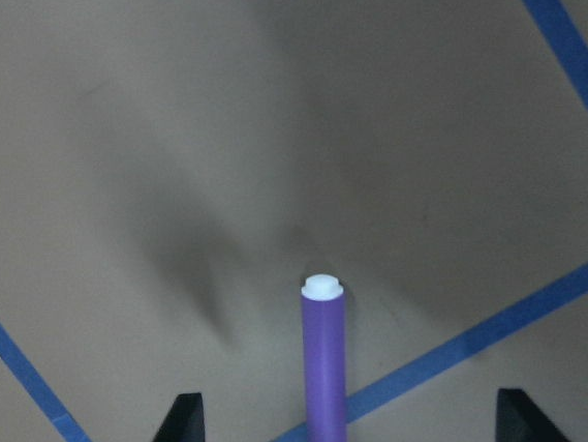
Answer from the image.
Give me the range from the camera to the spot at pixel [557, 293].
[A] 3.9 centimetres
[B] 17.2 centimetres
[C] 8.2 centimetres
[B] 17.2 centimetres
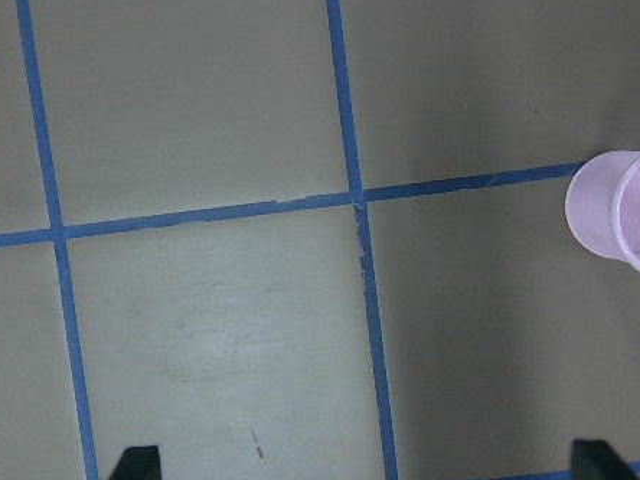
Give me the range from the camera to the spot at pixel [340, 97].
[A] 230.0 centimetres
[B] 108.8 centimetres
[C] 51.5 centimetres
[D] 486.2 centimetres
[C] 51.5 centimetres
